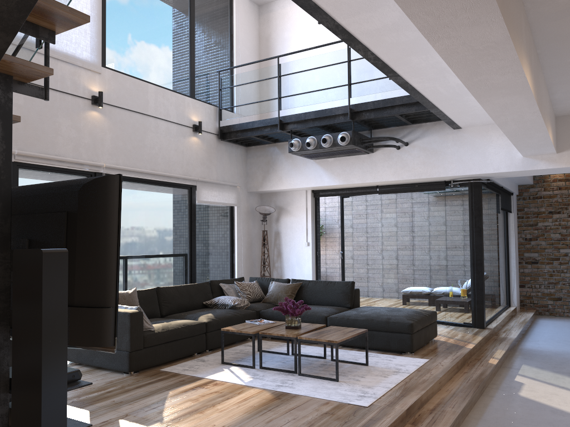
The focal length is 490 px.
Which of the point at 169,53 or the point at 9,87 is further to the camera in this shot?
the point at 169,53

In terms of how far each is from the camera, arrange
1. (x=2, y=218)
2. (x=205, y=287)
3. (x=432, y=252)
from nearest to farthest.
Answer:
1. (x=2, y=218)
2. (x=205, y=287)
3. (x=432, y=252)

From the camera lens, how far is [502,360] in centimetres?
556

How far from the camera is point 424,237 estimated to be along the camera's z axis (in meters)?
7.42

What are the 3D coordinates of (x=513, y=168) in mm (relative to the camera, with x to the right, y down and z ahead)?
(2817, -653, 6086)

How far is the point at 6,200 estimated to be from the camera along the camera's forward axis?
7.43ft

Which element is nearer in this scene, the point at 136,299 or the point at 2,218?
the point at 2,218

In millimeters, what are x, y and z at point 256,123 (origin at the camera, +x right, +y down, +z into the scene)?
(-421, -1441, 7256)

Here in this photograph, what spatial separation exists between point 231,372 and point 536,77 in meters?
3.57

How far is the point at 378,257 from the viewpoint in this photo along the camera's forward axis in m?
8.06

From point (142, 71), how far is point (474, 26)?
5056mm

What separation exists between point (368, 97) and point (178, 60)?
2873 millimetres

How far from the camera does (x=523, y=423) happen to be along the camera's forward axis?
3.78m

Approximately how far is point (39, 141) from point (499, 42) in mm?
4481

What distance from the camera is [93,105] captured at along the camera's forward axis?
570 cm

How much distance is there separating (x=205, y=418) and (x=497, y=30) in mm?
2964

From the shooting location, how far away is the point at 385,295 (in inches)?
313

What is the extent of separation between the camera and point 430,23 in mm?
2283

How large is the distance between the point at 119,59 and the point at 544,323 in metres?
7.70

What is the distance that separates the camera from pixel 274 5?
851 centimetres

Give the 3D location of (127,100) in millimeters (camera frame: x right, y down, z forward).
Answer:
(-1953, -1494, 6130)

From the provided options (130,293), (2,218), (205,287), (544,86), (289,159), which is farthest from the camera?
(289,159)

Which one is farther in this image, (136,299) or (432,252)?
(432,252)
